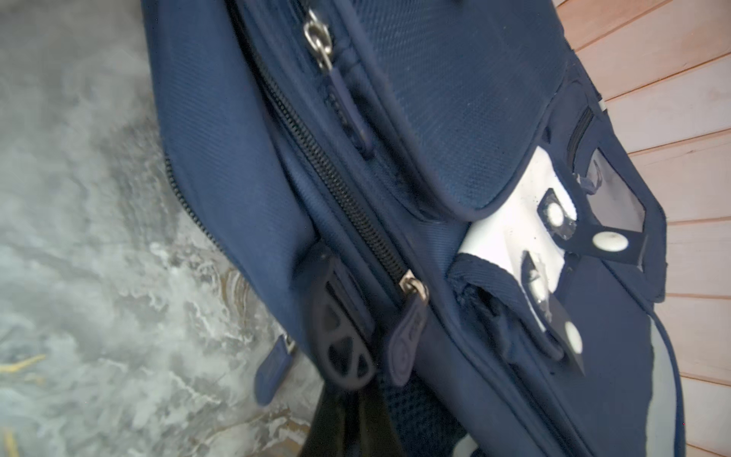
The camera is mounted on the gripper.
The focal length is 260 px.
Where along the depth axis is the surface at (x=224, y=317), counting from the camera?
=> 109 mm
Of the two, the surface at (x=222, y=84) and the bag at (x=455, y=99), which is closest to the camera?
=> the surface at (x=222, y=84)
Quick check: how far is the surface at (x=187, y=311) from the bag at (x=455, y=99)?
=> 135 mm
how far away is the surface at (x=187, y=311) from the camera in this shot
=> 103 mm
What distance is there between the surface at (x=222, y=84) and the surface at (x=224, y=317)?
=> 84 mm
